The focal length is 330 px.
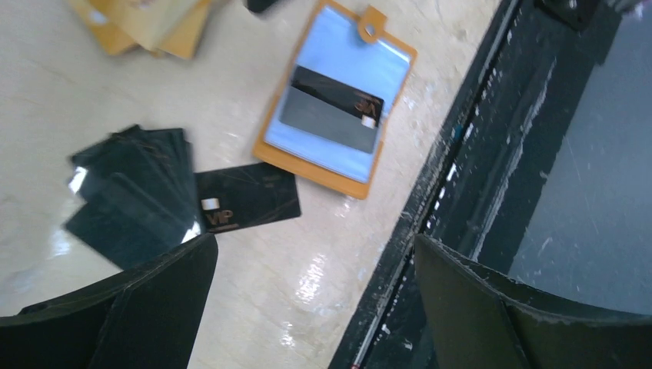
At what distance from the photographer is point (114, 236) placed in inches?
9.46

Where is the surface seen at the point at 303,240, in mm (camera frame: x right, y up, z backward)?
(-25, -48, -299)

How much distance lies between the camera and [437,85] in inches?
12.94

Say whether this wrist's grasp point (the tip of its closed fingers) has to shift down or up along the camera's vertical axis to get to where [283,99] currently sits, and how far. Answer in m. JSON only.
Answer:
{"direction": "up", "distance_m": 0.097}

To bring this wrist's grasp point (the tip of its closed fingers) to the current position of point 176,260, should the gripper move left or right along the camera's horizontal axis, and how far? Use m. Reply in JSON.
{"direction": "left", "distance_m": 0.043}

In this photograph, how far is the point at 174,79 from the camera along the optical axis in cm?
26.6

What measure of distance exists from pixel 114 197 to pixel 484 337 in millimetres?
254

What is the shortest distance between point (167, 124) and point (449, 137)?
26.2cm

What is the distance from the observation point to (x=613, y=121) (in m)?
0.379

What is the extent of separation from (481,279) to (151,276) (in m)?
0.094

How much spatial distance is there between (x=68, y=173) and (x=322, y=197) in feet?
0.661

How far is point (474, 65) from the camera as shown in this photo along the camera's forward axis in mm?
339

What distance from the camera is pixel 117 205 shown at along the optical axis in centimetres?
24.0

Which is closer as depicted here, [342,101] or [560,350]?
[560,350]

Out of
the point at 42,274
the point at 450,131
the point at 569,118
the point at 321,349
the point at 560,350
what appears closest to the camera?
the point at 560,350

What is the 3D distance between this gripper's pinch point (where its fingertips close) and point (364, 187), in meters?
0.142

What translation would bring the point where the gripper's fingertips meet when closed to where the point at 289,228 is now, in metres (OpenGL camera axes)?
(-0.029, -0.013, -0.148)

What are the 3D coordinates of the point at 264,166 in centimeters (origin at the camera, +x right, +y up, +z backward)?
(-5.8, 1.8, -28.8)

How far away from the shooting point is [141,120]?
0.262 metres

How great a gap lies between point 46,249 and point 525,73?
0.467 m

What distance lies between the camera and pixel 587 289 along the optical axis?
37.7 centimetres

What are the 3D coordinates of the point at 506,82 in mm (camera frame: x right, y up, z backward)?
(184, 110, -344)

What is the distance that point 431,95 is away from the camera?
0.328 meters

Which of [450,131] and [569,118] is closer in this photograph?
[450,131]

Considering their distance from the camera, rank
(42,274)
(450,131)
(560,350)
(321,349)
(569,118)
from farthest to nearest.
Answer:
(569,118) > (450,131) > (321,349) > (42,274) > (560,350)

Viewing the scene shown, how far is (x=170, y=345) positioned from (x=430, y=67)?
0.317 m
